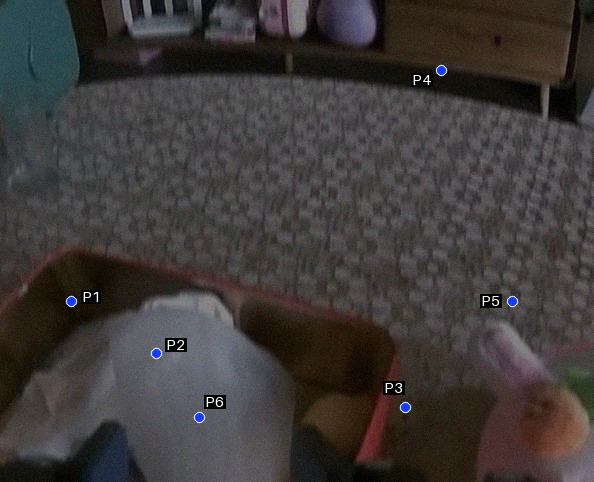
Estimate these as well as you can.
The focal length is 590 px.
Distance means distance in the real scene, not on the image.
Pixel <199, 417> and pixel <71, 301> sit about 13.9 cm from each other.
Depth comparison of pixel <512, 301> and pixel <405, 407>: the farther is pixel <512, 301>.
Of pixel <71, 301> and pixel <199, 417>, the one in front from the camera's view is pixel <199, 417>.
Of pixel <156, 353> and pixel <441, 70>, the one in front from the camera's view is pixel <156, 353>.
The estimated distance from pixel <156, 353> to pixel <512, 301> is 22.5 cm.
